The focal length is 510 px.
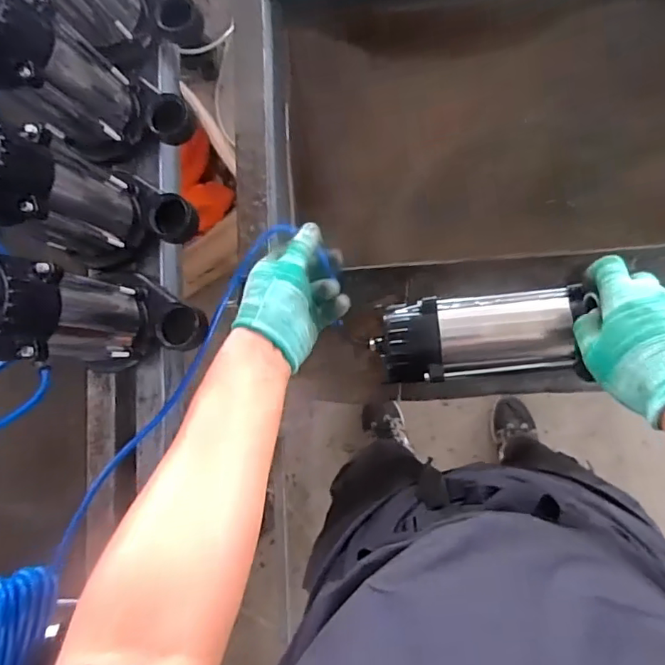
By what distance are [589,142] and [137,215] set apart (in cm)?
63.6

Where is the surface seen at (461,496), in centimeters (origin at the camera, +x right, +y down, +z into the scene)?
(11.4, 14.0, 43.8)

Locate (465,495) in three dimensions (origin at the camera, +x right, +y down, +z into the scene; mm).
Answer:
(116, 139, 436)

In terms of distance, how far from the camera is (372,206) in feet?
2.904

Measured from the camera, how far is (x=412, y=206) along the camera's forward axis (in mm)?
873

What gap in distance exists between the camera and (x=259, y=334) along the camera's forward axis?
0.452 metres

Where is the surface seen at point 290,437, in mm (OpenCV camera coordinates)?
(-103, 285, 1443)

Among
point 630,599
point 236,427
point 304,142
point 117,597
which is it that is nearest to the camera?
point 630,599

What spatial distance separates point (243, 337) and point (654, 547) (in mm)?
409

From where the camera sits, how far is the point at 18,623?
1.687 ft

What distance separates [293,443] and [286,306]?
1038 mm

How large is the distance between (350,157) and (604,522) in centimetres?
65.5

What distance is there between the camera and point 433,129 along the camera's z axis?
2.639 ft

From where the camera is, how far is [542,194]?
77.6cm

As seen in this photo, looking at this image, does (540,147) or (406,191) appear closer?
(540,147)

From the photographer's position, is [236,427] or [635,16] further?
[635,16]

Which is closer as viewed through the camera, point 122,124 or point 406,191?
point 122,124

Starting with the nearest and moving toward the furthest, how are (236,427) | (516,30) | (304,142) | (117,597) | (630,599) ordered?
(630,599) < (117,597) < (236,427) < (516,30) < (304,142)

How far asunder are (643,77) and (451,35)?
28.2cm

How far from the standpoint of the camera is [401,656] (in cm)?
25.7

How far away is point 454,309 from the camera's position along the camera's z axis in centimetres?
51.4

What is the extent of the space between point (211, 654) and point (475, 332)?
1.128 feet

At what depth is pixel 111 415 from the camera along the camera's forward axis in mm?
665
